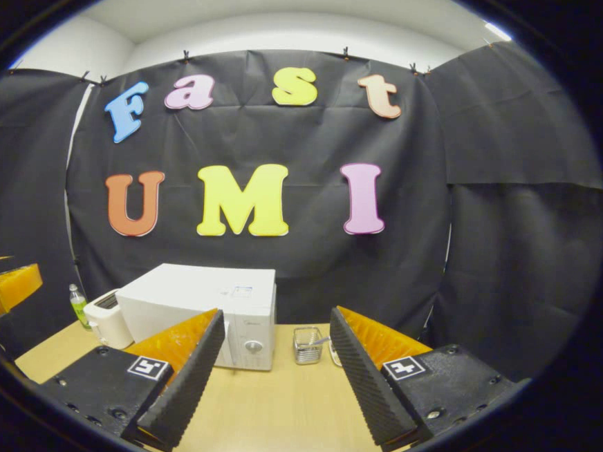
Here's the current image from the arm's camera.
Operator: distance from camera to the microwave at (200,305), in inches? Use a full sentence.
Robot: From where the picture was taken, the microwave at (200,305) is about 17.3 inches away.
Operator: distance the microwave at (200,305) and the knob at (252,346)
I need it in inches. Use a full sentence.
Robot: Measured point to point, the microwave at (200,305) and the knob at (252,346) are 6.7 inches apart.
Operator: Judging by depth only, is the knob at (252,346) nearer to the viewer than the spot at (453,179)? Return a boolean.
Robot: True
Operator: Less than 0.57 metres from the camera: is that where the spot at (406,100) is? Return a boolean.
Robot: False
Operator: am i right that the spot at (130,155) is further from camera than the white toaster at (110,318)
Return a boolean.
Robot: True
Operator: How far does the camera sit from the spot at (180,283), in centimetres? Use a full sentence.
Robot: In camera coordinates, the spot at (180,283) has a depth of 55.7 centimetres.
